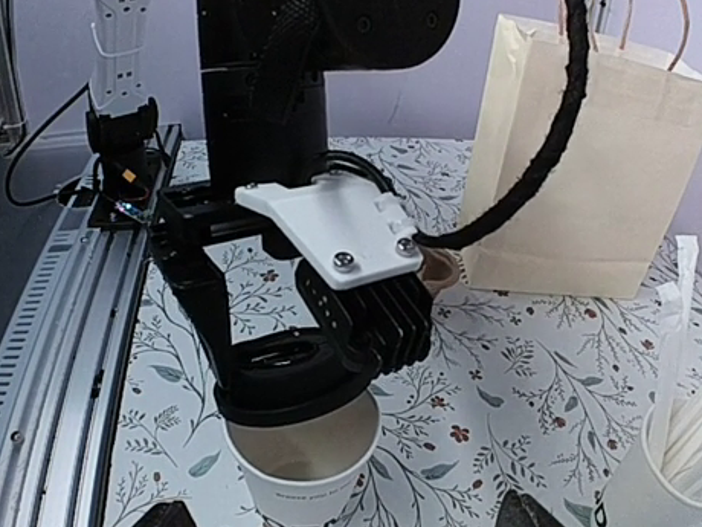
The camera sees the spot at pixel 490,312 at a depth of 522 mm.
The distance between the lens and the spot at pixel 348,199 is 193 mm.
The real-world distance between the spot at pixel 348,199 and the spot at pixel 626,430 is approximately 373 mm.
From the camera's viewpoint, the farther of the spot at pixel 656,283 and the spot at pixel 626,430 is the spot at pixel 656,283.
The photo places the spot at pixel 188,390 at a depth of 414 mm.
